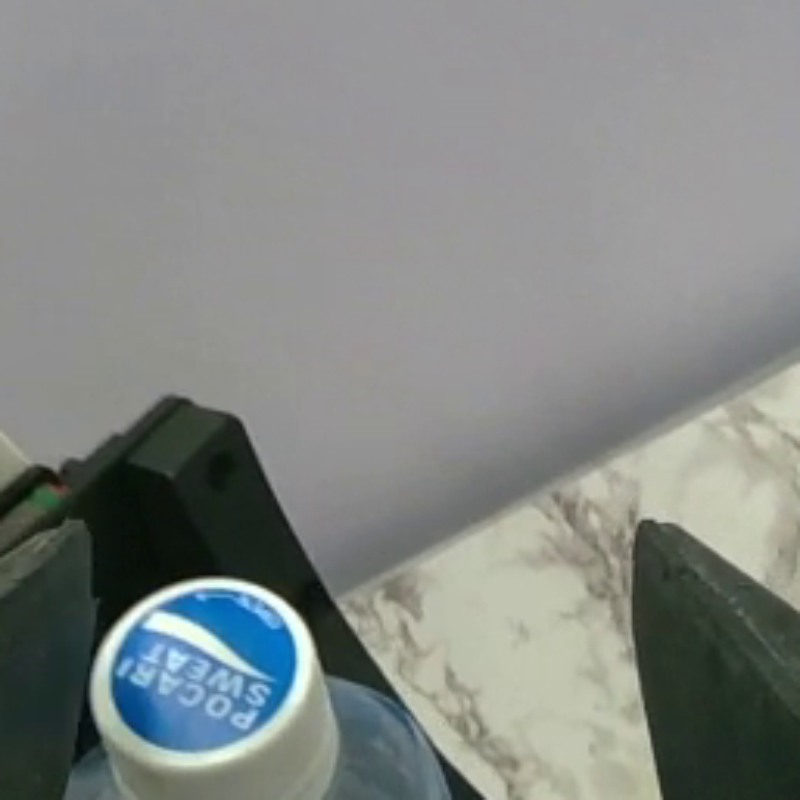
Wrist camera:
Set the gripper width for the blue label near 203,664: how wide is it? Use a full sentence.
The estimated width of the blue label near 203,664 is 2.4 cm.
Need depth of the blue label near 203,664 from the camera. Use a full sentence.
Relative to the camera, the blue label near 203,664 sits at a depth of 16.0 cm.
